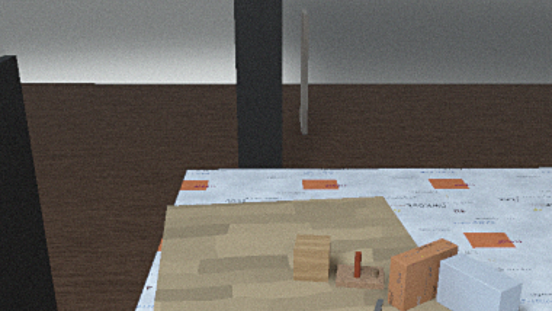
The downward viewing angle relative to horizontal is 18 degrees.
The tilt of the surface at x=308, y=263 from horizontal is 90 degrees.
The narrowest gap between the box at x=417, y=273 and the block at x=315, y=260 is 3 inches.
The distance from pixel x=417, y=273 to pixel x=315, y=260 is 5 inches.
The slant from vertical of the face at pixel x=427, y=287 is 0 degrees.
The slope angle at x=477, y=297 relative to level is 90 degrees.
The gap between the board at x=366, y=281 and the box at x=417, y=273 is 1 inch.
